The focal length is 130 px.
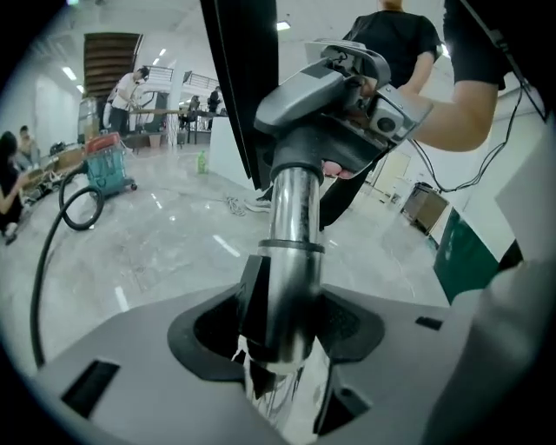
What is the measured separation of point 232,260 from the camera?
51.2 cm

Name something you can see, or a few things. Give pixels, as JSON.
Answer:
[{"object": "silver vacuum wand", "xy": [291, 226]}, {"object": "dark nozzle", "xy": [241, 78]}]

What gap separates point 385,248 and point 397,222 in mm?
1273

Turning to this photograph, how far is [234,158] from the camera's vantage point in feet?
3.567

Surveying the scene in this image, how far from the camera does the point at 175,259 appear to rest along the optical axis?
0.427 meters

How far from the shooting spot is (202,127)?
9.003 feet

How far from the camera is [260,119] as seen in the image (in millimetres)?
75

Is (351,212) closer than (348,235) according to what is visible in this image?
No

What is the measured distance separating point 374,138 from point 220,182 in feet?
3.912

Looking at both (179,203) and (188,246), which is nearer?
(188,246)

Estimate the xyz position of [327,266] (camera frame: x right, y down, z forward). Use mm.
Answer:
(249, 231, 613)

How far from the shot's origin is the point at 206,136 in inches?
115.25

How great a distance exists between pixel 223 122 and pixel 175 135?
247.1cm

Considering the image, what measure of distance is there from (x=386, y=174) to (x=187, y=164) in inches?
214.83

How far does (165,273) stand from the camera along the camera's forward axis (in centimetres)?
37.0

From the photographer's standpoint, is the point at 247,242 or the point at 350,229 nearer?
the point at 247,242

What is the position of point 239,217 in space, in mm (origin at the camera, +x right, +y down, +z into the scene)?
(-223, -15, 759)

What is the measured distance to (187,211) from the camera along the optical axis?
26.55 inches
